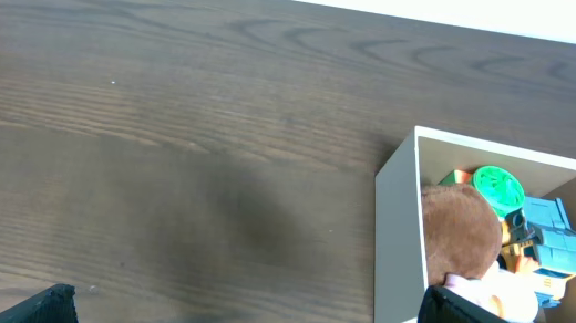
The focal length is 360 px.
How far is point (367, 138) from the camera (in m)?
0.477
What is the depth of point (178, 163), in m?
0.429
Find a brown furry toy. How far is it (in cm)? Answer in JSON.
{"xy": [460, 221], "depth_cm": 31.3}
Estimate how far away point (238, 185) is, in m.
0.421
